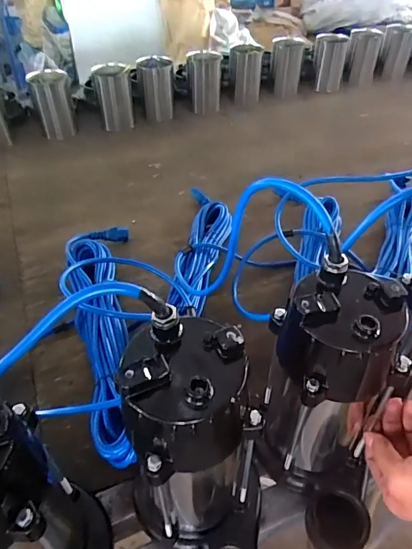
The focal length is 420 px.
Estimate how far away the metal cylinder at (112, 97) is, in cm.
104.4
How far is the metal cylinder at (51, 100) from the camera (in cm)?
101.0
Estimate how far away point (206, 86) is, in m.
1.06
